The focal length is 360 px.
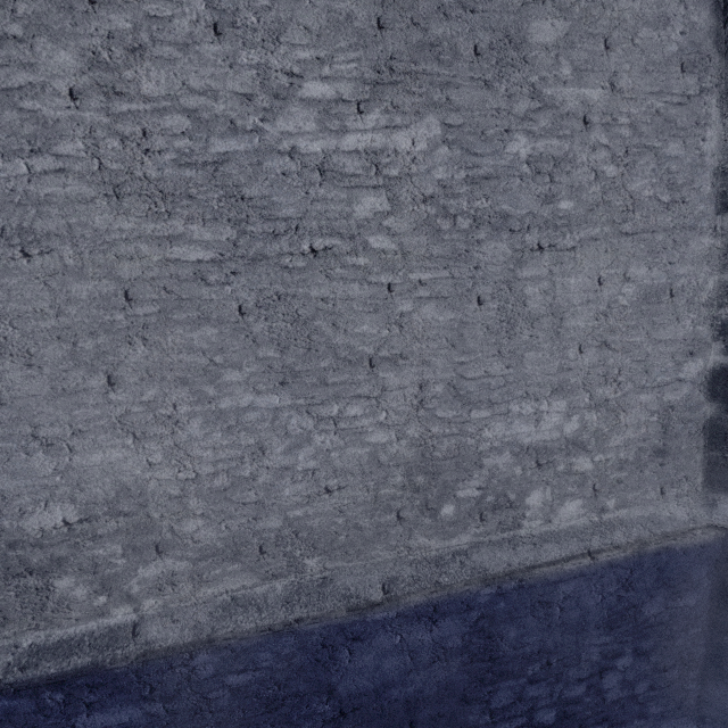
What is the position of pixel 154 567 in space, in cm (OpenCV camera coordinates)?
(-137, 133, 238)

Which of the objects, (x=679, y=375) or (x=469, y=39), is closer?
(x=469, y=39)

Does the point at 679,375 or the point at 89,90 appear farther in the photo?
the point at 679,375

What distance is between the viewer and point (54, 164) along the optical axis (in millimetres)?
2049

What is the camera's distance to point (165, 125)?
2125mm

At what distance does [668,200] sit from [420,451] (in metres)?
2.67

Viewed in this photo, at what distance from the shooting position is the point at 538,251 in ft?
8.59

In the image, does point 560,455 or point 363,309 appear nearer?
point 363,309

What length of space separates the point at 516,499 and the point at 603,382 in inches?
44.5

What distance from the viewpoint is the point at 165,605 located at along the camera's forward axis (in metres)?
2.40

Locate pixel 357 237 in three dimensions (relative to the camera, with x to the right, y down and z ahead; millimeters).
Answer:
(-41, -831, 2385)

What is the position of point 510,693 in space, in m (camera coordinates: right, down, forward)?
(1.13, 2.55, 2.82)

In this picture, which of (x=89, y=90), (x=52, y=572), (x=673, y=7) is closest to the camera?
(x=89, y=90)

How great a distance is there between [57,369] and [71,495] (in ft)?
2.58

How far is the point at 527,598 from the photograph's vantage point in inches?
107

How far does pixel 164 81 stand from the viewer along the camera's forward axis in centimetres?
210

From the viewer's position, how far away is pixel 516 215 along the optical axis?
256 cm

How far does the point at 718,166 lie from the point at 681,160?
1.11 ft

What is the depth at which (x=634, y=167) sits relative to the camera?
2682 millimetres

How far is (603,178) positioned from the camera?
8.69 ft

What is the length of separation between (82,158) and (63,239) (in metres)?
0.47

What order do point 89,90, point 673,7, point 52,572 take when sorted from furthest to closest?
point 673,7
point 52,572
point 89,90

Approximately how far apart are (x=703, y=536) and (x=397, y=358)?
2.94m
